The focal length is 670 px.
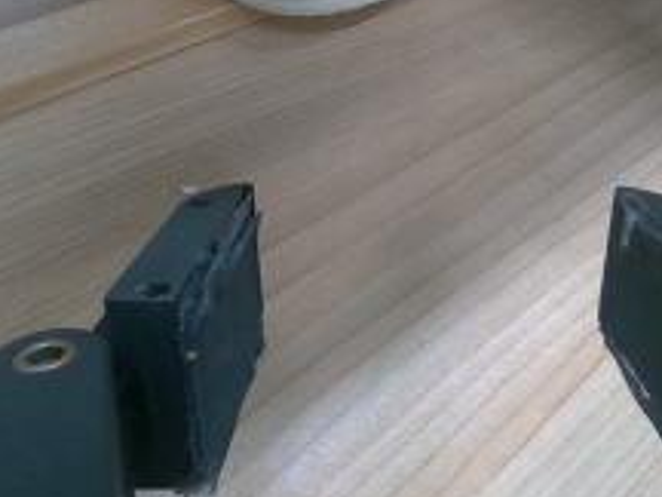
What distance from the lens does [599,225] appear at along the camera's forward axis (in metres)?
0.187

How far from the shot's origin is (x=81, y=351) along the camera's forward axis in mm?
74

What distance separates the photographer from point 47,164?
0.562 feet

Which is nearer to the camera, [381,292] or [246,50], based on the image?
[381,292]

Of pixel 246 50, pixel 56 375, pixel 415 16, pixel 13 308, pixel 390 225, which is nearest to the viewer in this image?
pixel 56 375

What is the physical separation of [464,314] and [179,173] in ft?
0.268

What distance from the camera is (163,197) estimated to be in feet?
0.560

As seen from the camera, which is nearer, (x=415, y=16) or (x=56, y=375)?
(x=56, y=375)

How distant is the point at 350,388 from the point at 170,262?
7.9 cm

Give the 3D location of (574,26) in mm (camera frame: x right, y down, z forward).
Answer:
(89, -81, 233)

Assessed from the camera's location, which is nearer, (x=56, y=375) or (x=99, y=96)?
(x=56, y=375)

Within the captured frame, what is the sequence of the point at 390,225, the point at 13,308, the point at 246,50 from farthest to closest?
1. the point at 246,50
2. the point at 390,225
3. the point at 13,308

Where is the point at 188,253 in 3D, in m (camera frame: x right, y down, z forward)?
(-0.018, 0.001, 0.085)

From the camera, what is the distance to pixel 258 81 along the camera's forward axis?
0.642 ft

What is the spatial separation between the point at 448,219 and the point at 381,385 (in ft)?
0.171

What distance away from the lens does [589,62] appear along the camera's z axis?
0.734 ft

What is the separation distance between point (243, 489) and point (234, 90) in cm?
11.0

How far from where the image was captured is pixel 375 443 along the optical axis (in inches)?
5.76

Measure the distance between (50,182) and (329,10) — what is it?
0.088m

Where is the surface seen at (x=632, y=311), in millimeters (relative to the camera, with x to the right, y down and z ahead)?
(45, 9, 96)

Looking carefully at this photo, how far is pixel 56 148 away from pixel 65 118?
1.0cm

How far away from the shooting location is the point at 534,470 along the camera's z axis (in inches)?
5.82

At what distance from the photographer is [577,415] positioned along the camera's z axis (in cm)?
15.6
